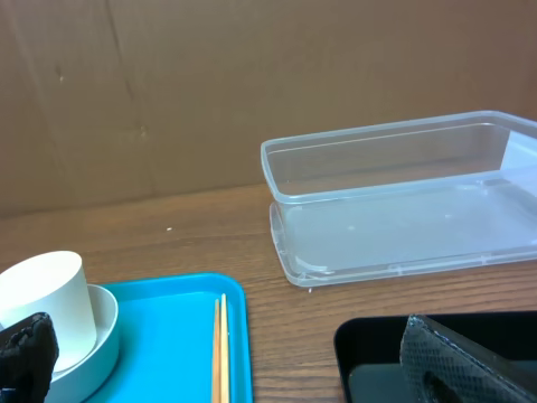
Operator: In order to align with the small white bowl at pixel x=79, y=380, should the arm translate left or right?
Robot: Left.
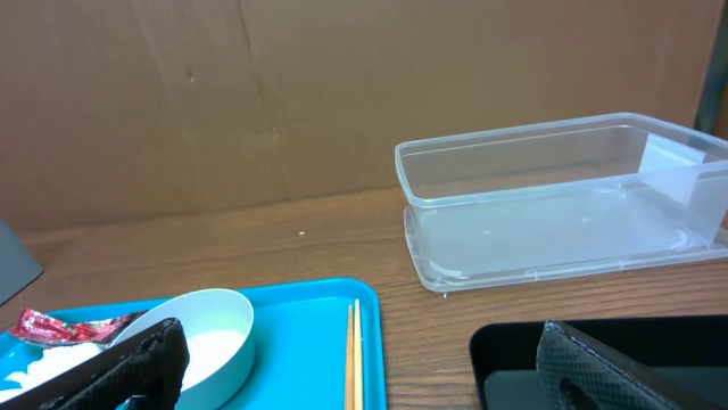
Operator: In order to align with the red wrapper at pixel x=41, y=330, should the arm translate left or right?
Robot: Left.
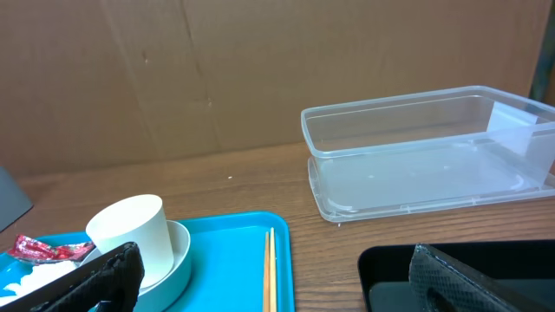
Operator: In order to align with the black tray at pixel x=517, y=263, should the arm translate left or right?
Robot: Right.
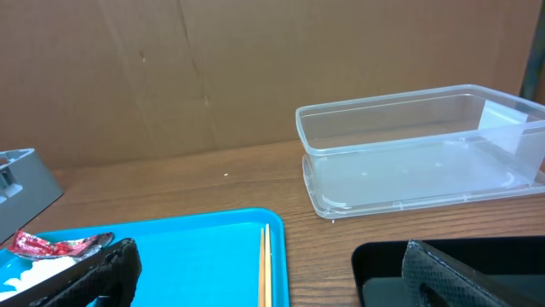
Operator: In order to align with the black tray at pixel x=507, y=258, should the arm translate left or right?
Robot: Right.
